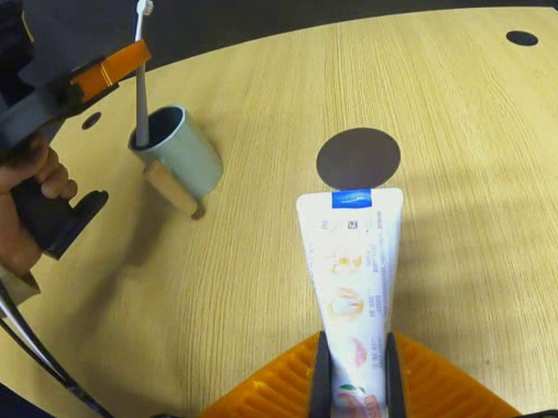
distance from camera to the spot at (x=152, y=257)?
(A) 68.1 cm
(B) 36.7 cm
B
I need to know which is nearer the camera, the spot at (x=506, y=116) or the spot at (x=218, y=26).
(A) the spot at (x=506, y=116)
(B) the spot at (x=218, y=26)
A
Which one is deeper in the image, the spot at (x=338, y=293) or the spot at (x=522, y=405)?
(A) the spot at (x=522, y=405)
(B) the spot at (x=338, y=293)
A
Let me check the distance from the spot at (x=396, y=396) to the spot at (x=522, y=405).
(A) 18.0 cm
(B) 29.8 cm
A
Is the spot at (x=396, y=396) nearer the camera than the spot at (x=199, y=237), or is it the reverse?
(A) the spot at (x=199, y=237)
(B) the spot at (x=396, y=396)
B
